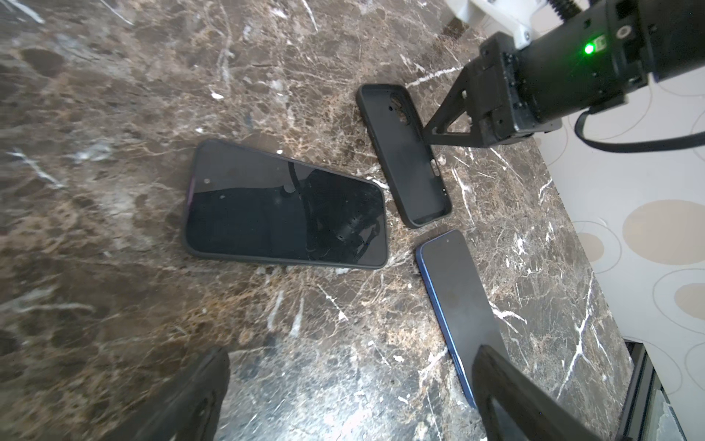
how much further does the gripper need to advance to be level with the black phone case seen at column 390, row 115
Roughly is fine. About 0.23 metres
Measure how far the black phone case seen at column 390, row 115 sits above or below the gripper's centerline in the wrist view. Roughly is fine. Up: 0.06 metres
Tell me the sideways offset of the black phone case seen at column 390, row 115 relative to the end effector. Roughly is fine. Right: 0.05 metres
